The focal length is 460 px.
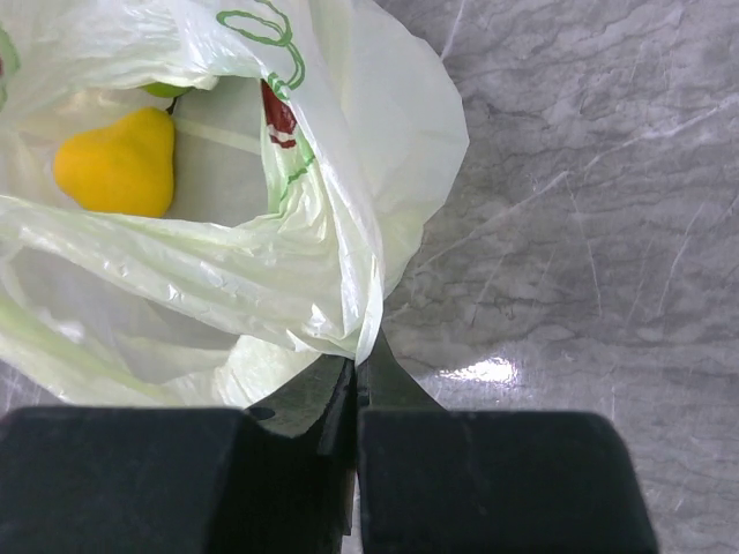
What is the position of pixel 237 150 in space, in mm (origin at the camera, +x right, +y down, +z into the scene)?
(-98, -86, 313)

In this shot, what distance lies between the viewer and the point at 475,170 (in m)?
0.233

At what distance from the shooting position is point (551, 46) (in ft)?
0.696

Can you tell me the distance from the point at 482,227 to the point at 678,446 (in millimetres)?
130

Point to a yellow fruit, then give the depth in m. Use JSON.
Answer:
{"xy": [116, 162], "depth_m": 0.293}

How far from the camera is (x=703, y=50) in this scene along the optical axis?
7.23 inches

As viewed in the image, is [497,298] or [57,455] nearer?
[57,455]

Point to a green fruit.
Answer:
[169, 88]

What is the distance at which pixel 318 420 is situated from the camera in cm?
7.1

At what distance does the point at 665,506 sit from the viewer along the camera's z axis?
7.77 inches

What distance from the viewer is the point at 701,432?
19.0 cm

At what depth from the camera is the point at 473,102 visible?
231 mm

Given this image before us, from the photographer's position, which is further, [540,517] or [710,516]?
[710,516]

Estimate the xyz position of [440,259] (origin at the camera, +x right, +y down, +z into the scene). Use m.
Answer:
(0.033, -0.008, 0.244)

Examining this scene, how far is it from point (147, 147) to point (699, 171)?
0.320m

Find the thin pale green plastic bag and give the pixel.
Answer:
(329,231)

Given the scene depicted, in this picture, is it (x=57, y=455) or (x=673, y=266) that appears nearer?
(x=57, y=455)

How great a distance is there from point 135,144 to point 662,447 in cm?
34.8

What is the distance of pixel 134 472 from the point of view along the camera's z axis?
3.1 centimetres

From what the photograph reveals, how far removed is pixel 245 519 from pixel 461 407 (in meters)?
0.218
